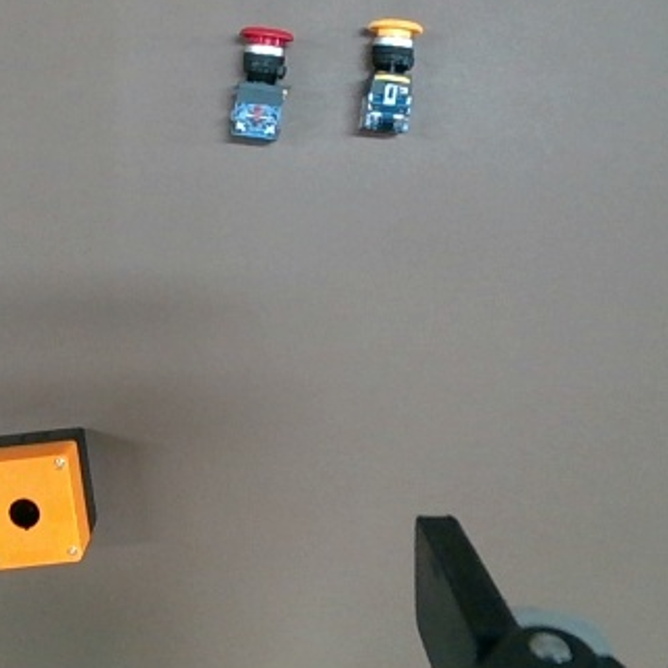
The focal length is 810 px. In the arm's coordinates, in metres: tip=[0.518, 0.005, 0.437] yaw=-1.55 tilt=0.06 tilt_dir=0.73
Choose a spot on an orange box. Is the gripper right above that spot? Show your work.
Orange box: pixel (30, 485)
Where the gripper would land: (235, 279)
Error right in the picture ≈ -0.143 m
Error up in the picture ≈ -0.136 m
Picture right, in the arm's axes = (cos(yaw), sin(yaw)) = (cos(-1.55), sin(-1.55)) = (0.021, -1.000)
Picture up, in the arm's axes = (-sin(yaw), cos(yaw)) = (1.000, 0.021)
Move = error right * picture right + error up * picture up = -0.143 * (0.021, -1.000) + (-0.136) * (1.000, 0.021) = (-0.139, 0.140) m
New position = tip + move = (0.518, 0.005) + (-0.139, 0.140) = (0.379, 0.145) m
Length of the move = sqrt((-0.139)^2 + 0.140^2) = 0.197 m
Lined up (within 0.02 m)? 0.197 >= 0.02, so no
